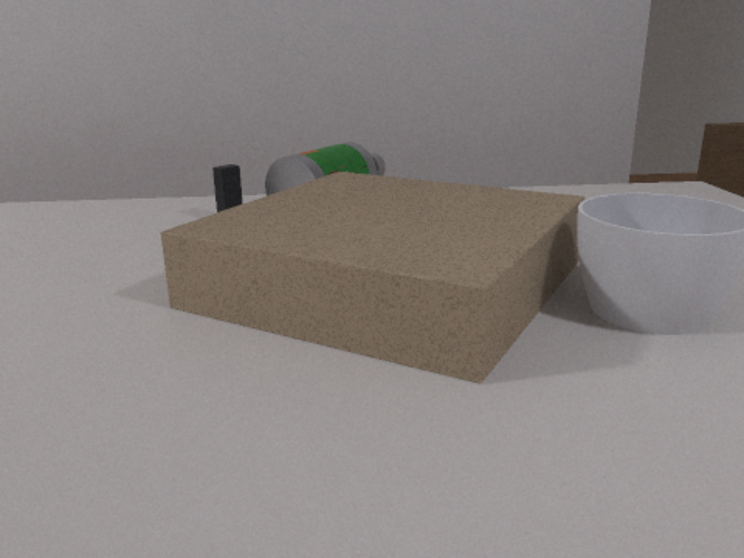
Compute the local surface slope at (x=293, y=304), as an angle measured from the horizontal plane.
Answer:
90 degrees.
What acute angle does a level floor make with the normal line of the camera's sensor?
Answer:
20 degrees.
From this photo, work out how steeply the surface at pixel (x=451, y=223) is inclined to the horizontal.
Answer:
0 degrees.
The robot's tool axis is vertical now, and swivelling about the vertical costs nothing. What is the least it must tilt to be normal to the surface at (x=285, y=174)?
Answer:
90 degrees.
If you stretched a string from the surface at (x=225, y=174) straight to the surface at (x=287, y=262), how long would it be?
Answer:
27 centimetres.
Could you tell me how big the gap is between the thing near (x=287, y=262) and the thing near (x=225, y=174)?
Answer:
10 centimetres.
